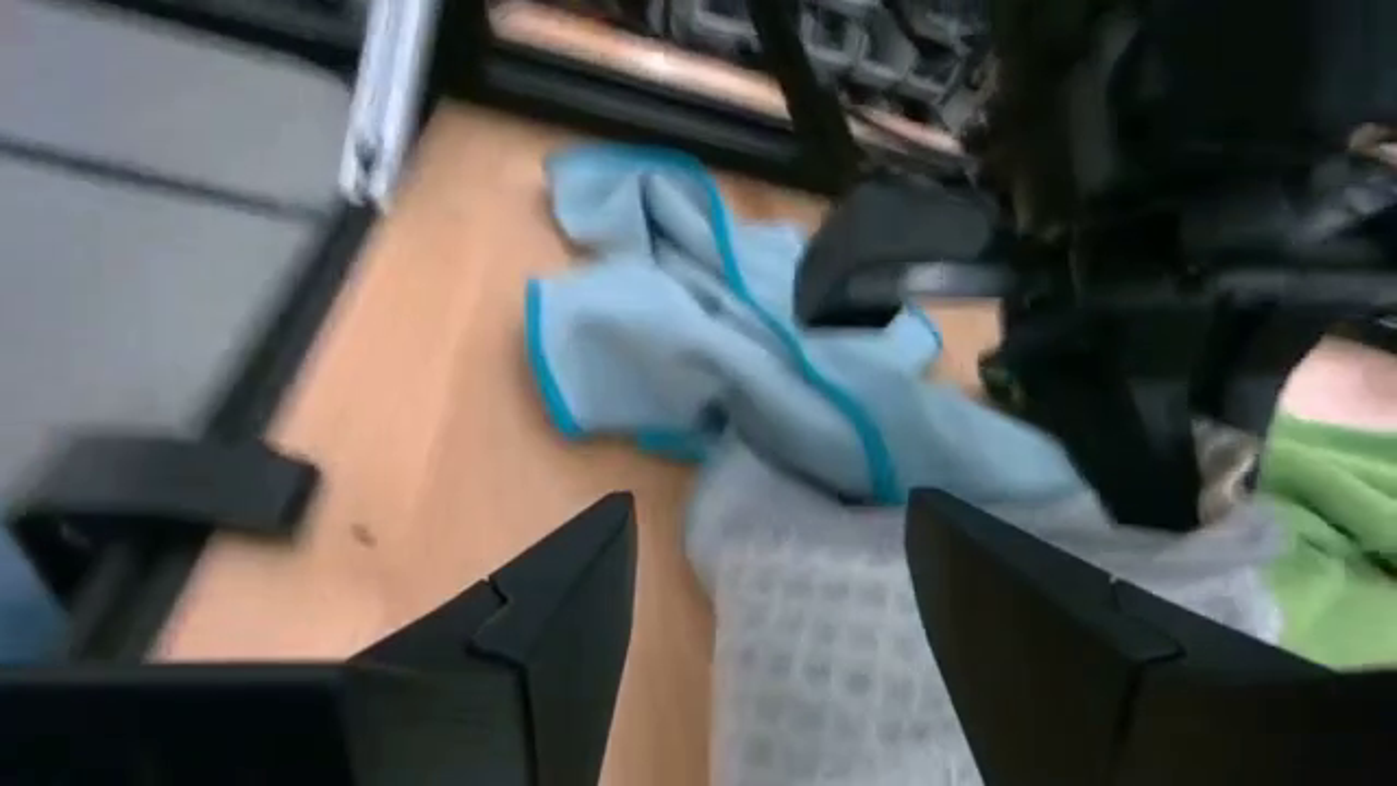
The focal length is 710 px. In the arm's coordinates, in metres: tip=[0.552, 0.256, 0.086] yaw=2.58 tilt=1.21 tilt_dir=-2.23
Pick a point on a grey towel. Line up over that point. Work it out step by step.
Grey towel: at (841, 634)
Spot straight below the gripper: (640, 754)
Gap right in the picture: about 0.045 m
Gap up in the picture: about 0.025 m
Picture right, in the arm's axes = (cos(yaw), sin(yaw)) = (cos(2.58), sin(2.58)) = (-0.846, 0.533)
Picture up, in the arm's axes = (-sin(yaw), cos(yaw)) = (-0.533, -0.846)
Move = gap right * picture right + gap up * picture up = 0.045 * (-0.846, 0.533) + 0.025 * (-0.533, -0.846) = (-0.051, 0.003) m
Target = tip + move = (0.552, 0.256) + (-0.051, 0.003) = (0.501, 0.259) m
Distance to move = sqrt((-0.051)^2 + 0.003^2) = 0.051 m
Lined up before moving (within 0.02 m)? 0.051 >= 0.02, so no
